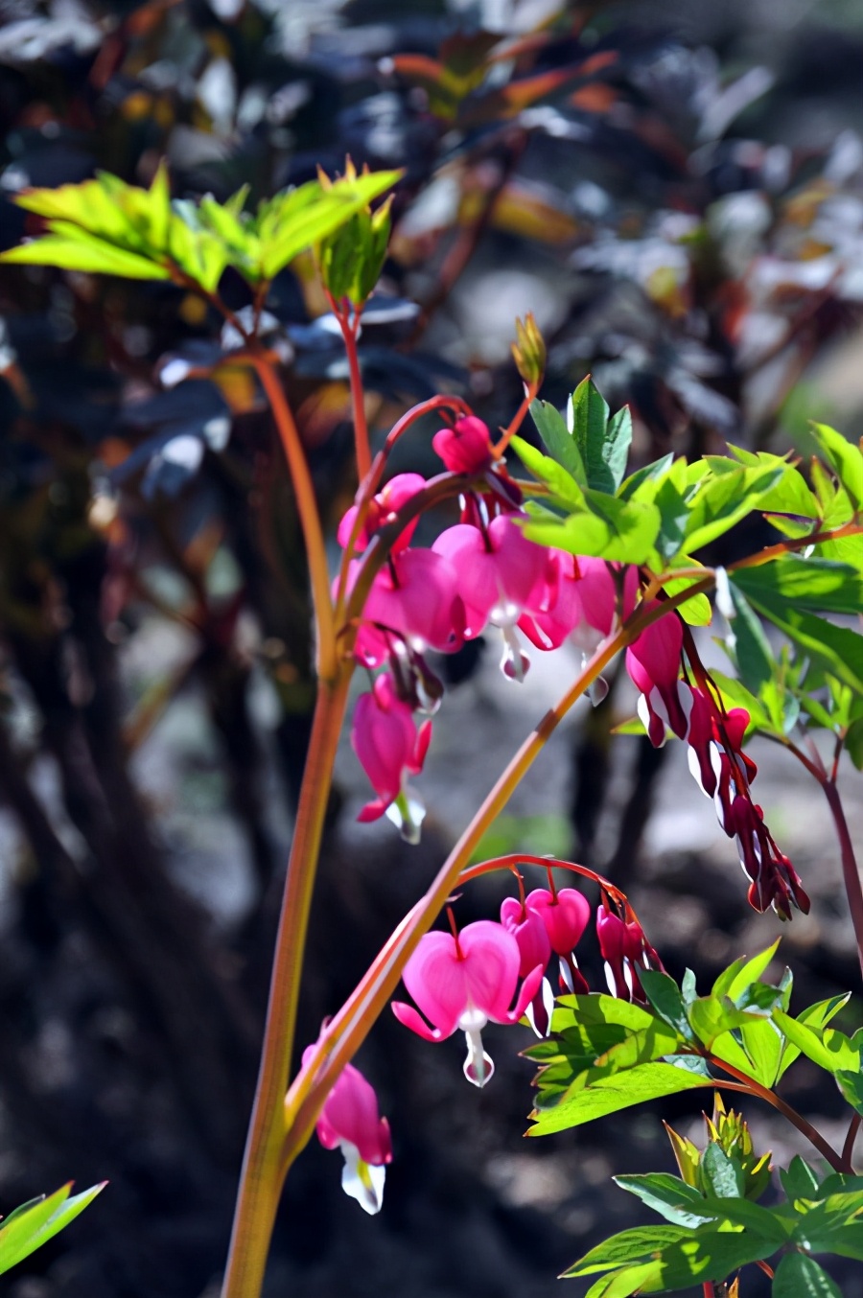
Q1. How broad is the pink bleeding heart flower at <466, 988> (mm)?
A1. Somewhere near 22 mm.

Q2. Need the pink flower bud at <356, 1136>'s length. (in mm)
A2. I'd guess 29 mm.

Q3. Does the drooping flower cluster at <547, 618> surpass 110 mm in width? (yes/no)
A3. No

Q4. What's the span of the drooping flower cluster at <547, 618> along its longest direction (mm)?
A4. My estimate is 95 mm.

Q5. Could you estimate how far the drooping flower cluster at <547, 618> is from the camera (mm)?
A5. About 292 mm.

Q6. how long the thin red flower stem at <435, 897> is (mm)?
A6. Around 119 mm long.

